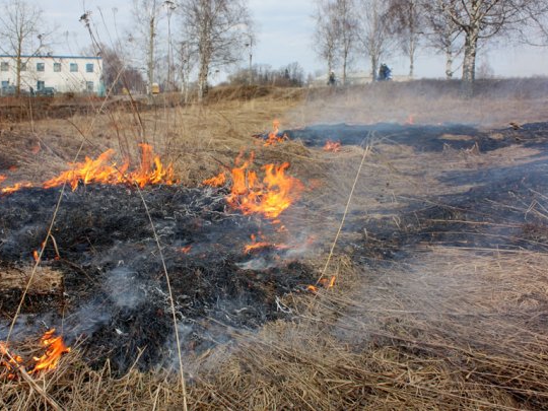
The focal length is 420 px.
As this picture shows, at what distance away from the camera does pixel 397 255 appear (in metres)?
3.98

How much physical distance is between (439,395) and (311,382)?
67cm

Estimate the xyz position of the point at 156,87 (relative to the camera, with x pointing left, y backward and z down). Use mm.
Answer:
(1718, -6110, -1723)

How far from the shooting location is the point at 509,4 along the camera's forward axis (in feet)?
52.1

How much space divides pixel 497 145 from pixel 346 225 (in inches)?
277

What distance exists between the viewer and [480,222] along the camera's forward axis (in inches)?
175

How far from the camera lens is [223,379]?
2.35m

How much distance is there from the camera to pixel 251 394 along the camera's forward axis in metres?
2.25

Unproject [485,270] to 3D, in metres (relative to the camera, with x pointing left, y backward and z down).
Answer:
(-1.74, -3.57, 0.54)

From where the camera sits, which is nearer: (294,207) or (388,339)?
(388,339)

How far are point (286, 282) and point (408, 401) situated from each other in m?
1.36

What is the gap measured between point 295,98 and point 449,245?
862 inches

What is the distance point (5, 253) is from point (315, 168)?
536cm

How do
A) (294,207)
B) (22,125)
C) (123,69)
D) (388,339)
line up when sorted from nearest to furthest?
(388,339)
(123,69)
(294,207)
(22,125)

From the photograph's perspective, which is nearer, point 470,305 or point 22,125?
point 470,305

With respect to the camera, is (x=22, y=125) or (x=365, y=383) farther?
(x=22, y=125)

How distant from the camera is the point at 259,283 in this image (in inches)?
129

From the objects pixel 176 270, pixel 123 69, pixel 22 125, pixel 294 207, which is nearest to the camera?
pixel 176 270

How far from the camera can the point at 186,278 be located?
325cm

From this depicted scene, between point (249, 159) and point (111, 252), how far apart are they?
472 cm

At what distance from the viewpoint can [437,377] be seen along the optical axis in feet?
7.76

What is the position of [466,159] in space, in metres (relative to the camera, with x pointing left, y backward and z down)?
(-4.08, -9.18, -0.97)

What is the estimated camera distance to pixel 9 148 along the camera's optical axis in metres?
7.93
